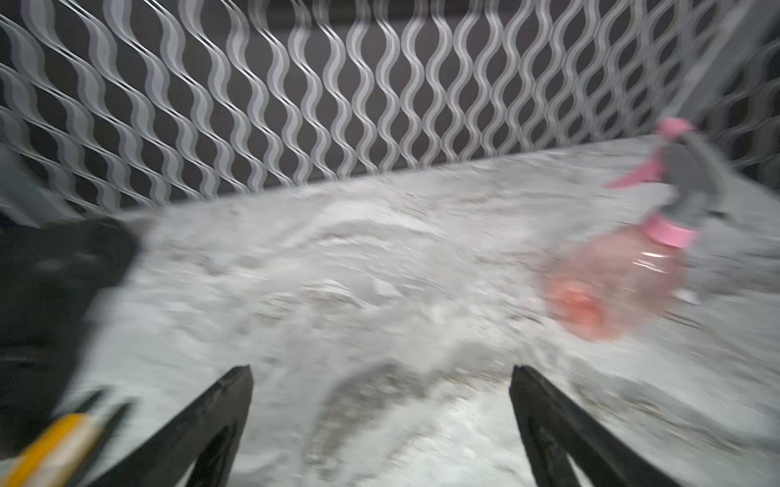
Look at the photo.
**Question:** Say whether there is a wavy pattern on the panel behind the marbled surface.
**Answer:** Yes, the dark panel has a pattern of light wavy lines.

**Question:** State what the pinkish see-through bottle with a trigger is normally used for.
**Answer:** Spraying liquid

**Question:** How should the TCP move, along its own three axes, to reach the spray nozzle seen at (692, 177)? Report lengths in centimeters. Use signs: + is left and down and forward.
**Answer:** -23.0, -2.9, 13.5

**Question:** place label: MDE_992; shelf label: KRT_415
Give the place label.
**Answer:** MDE_992

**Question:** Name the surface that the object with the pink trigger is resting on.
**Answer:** A white and grey marbled surface

